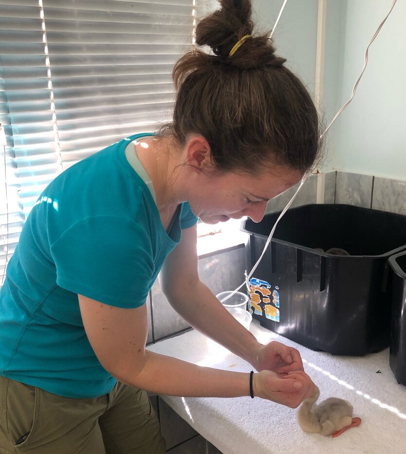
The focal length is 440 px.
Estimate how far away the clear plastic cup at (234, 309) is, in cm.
121.4
